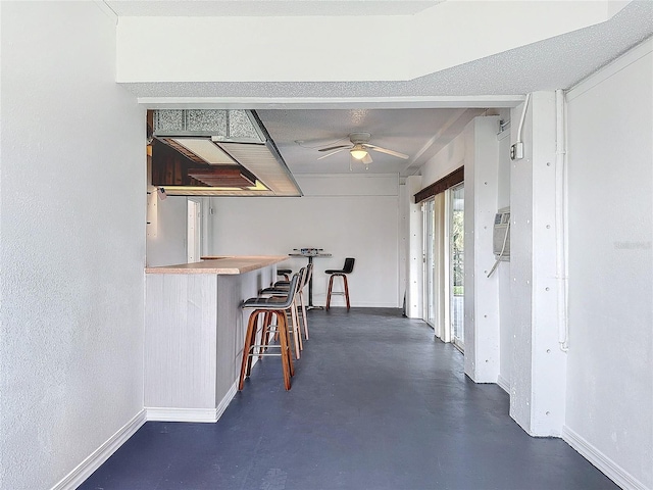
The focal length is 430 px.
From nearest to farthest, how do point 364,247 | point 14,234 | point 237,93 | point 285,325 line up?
point 14,234, point 237,93, point 285,325, point 364,247

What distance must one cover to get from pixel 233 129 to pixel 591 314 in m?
2.59

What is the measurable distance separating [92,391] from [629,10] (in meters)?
3.02

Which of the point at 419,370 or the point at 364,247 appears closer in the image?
the point at 419,370

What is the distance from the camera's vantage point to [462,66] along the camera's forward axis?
227 centimetres

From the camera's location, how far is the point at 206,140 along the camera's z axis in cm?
328

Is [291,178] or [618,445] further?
[291,178]

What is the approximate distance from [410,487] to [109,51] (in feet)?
9.13

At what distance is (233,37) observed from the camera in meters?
2.44

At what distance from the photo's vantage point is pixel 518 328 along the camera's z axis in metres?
2.91

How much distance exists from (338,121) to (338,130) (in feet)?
1.21

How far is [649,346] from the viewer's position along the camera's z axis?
1.96 metres

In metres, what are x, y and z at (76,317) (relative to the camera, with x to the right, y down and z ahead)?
(-1.22, 0.35, 2.09)

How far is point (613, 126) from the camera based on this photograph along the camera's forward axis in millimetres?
2223

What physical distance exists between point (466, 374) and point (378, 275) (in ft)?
14.5

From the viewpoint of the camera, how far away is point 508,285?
3525 mm

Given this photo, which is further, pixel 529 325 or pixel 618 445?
pixel 529 325

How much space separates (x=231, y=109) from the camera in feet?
9.75

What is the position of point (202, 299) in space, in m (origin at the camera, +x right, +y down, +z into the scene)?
(-0.84, 0.37, 2.93)

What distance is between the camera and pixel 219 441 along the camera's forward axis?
2598mm

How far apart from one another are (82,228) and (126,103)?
0.92 meters

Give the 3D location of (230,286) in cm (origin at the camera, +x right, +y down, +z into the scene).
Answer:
(-75, 32, 337)

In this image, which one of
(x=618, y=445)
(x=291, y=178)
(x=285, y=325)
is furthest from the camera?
(x=291, y=178)
